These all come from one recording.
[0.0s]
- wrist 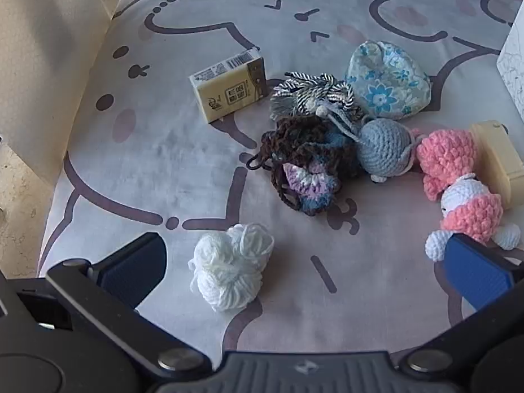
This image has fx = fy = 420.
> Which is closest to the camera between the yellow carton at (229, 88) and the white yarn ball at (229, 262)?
white yarn ball
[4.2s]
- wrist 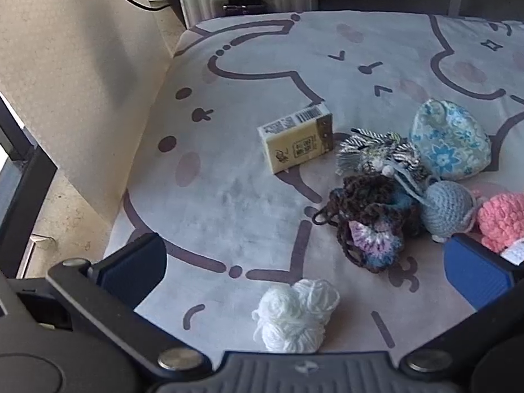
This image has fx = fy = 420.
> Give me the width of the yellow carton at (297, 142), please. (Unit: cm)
7.5
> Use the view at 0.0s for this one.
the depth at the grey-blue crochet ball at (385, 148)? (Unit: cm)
35.2
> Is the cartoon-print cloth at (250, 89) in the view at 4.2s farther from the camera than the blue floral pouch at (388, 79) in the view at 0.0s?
Yes.
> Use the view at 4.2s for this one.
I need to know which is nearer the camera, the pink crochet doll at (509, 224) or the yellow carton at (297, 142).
pink crochet doll
